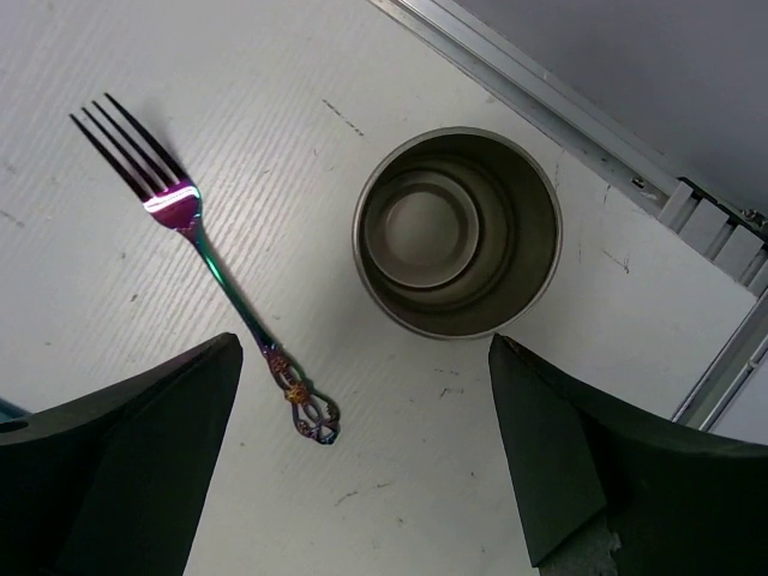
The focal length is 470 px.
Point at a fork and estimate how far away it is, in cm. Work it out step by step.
Position in the image: (159, 180)
Endpoints: (98, 103), (338, 434)
Span in the image = sqrt((338 - 98)^2 + (434 - 103)^2) = 409 px
Actual span ≈ 20.8 cm
Distance = focal length * actual span / span in the image = 470 * 20.8 / 409 = 23.9 cm
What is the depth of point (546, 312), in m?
0.264
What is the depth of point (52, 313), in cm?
24.0
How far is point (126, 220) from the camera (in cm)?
23.6
